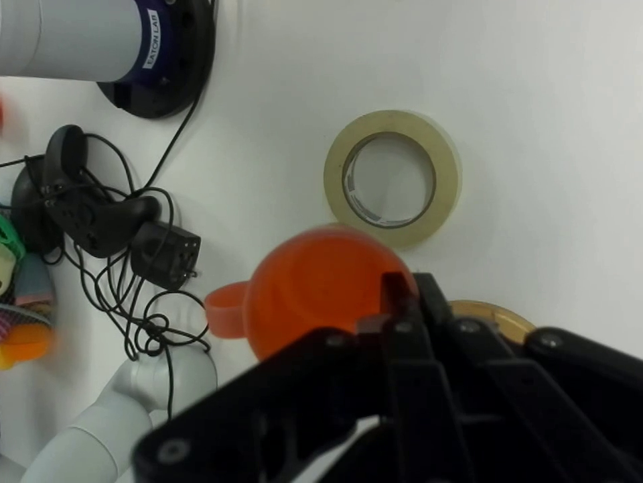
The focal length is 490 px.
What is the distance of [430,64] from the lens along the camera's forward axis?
0.396m

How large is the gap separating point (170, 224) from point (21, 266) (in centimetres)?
23.8

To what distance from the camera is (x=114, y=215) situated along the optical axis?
511 mm

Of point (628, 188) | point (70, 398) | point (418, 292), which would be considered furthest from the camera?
point (70, 398)

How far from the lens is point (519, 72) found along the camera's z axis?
1.220ft

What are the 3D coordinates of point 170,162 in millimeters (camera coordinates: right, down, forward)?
(-162, -85, 526)

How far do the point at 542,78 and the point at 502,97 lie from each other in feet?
0.097

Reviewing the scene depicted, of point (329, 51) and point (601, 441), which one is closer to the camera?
point (601, 441)

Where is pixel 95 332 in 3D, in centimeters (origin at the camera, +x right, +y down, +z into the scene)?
(-28.6, 11.5, 61.7)

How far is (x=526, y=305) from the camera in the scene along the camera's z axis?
40.8 centimetres

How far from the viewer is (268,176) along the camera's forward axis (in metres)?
0.479

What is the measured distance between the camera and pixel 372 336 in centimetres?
13.2

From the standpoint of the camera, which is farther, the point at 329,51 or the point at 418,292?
the point at 329,51

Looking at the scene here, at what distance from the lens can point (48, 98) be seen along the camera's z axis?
570 mm

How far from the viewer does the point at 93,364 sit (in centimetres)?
63.3

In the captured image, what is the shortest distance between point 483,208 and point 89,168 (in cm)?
43.9

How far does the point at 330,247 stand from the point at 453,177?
9.46 inches

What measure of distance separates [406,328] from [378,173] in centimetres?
31.6

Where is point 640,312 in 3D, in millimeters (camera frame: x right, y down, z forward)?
(242, 54, 377)

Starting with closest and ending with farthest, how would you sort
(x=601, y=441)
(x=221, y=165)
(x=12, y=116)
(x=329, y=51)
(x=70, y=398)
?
1. (x=601, y=441)
2. (x=329, y=51)
3. (x=221, y=165)
4. (x=12, y=116)
5. (x=70, y=398)

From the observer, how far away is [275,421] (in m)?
0.098

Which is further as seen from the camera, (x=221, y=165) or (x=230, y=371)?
(x=230, y=371)

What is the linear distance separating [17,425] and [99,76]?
1.936ft
